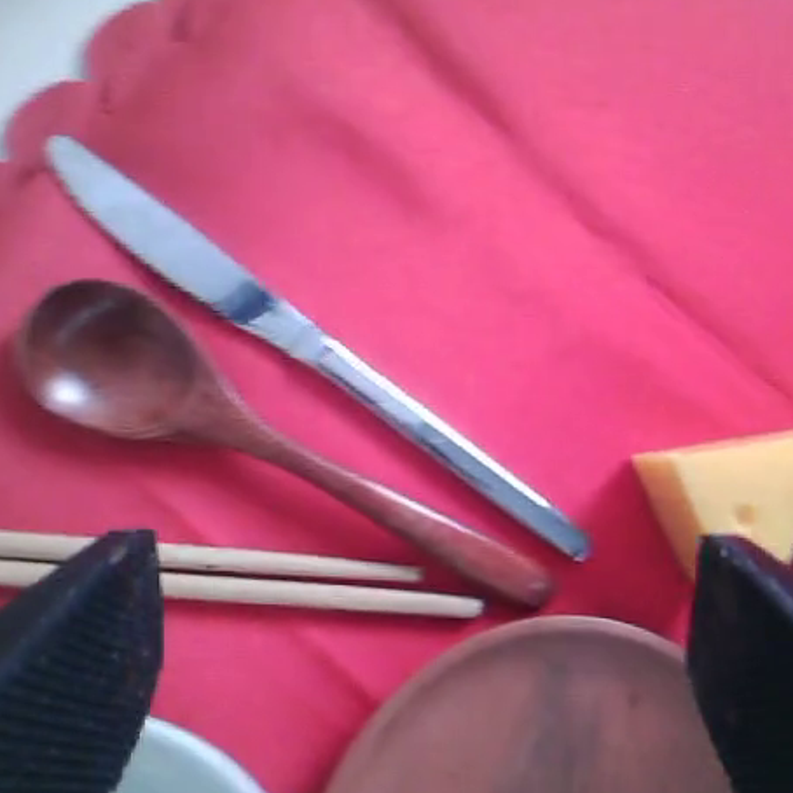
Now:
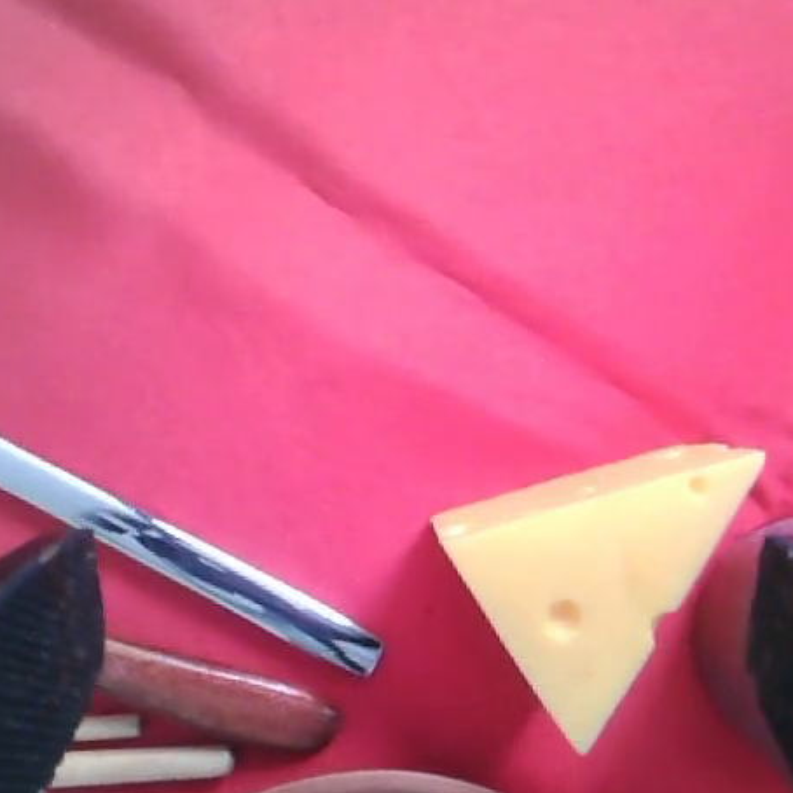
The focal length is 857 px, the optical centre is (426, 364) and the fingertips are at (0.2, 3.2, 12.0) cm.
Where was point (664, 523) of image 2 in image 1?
out of view
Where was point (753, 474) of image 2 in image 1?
out of view
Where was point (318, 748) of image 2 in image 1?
[540, 607]
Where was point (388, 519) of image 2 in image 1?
[600, 454]
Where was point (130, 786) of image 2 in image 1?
[408, 616]
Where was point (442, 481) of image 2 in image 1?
[640, 432]
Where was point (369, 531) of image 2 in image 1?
[586, 460]
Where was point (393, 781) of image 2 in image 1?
[600, 626]
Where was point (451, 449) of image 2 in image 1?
[648, 411]
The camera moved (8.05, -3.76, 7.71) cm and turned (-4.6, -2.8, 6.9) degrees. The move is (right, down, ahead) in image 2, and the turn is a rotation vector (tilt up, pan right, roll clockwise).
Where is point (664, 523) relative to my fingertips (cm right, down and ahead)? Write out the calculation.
Same point in image 1: out of view, so can't triangulate
Depth by eye ≈ 17.6 cm
Right of the camera = (x − centre x) × depth ÷ focal length = (664 − 426) × 17.6 ÷ 857 = 4.9 cm
Down from the camera = (y − centre y) × depth ÷ focal length = (523 − 364) × 17.6 ÷ 857 = 3.3 cm
Offset = (right, down, depth) − fingertips = (4.9, 3.3, 17.6) − (0.2, 3.2, 12.0) = (4.7, 0.1, 5.6) cm
If I closed now, would that point be between the fingertips? no
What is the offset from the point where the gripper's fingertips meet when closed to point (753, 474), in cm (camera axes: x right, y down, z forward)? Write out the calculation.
Same point in image 1: out of view, so can't triangulate
Depth by eye ≈ 18.1 cm
Right of the camera = (x − centre x) × depth ÷ focal length = (753 − 426) × 18.1 ÷ 857 = 6.9 cm
Down from the camera = (y − centre y) × depth ÷ focal length = (474 − 364) × 18.1 ÷ 857 = 2.3 cm
Offset = (right, down, depth) − fingertips = (6.9, 2.3, 18.1) − (0.2, 3.2, 12.0) = (6.7, -0.9, 6.1) cm
If I closed now, would that point be between the fingertips? no
